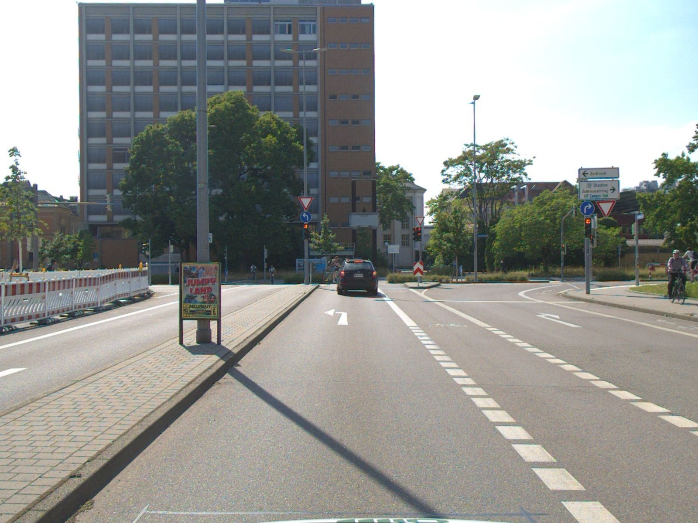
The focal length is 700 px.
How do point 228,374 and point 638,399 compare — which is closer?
point 638,399

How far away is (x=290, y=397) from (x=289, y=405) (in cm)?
44

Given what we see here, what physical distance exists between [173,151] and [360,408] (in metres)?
71.6

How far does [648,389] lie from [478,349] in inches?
157

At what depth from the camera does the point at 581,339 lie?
14.0 m

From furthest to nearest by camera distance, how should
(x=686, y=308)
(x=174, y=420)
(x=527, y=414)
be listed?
(x=686, y=308) > (x=527, y=414) > (x=174, y=420)

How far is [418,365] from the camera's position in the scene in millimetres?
10301

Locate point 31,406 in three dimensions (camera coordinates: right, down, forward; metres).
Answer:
(-2.90, 1.27, 6.48)

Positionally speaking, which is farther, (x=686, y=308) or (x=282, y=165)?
(x=282, y=165)

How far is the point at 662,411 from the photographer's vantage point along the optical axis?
7312 millimetres

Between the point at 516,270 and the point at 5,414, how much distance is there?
72.6 m

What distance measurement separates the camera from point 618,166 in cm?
3004

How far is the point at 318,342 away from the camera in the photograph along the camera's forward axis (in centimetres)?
1275

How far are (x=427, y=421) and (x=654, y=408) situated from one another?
103 inches

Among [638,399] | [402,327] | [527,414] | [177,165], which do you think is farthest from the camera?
[177,165]

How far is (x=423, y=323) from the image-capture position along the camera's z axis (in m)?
17.1

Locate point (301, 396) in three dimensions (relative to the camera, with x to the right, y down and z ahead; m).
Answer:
(-0.53, 1.43, 7.84)

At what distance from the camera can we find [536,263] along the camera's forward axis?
79.0 metres

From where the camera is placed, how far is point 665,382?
9.01m

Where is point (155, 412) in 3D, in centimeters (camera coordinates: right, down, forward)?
(-174, 130, 637)

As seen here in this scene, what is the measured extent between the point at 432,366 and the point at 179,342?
420cm

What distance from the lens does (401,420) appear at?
6.79 m

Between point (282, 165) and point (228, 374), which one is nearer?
point (228, 374)
